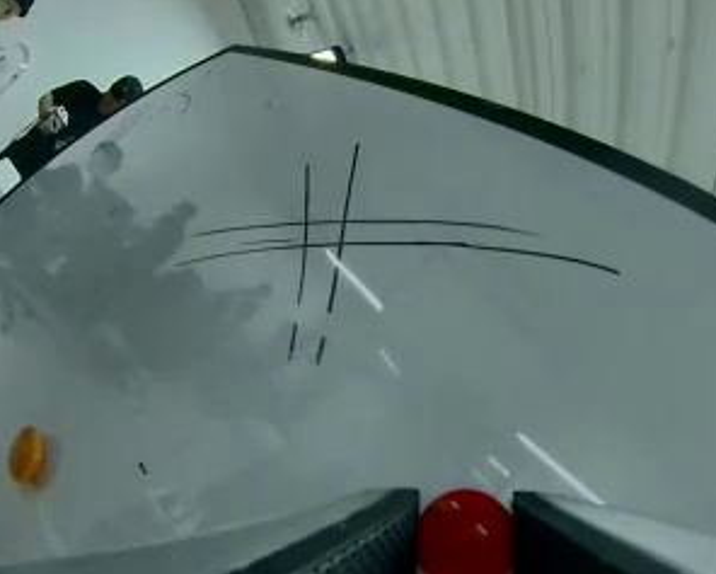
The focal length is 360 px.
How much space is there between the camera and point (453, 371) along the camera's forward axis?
0.125 m

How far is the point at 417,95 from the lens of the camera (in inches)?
10.98

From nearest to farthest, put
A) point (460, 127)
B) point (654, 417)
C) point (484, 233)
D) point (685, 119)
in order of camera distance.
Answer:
point (654, 417)
point (484, 233)
point (460, 127)
point (685, 119)

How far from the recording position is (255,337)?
0.536 feet

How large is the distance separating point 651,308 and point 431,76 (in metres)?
2.218

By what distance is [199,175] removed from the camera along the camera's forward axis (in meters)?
0.286

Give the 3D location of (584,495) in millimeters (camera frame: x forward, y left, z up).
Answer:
(85, -64, -63)

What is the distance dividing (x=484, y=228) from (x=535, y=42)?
5.317 ft

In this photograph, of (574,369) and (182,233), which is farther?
(182,233)

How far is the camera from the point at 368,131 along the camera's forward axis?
255mm

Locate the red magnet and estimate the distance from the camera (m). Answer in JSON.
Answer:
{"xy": [465, 543], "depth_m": 0.088}

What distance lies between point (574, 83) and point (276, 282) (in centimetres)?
161.7

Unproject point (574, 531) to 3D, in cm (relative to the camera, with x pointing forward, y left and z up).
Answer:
(6.4, -4.7, -5.8)

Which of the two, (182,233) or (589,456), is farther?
(182,233)

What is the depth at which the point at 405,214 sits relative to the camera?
186 millimetres

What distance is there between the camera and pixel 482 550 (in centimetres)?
8.6

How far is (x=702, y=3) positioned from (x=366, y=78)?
123.8cm

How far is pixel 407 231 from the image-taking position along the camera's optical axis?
178mm
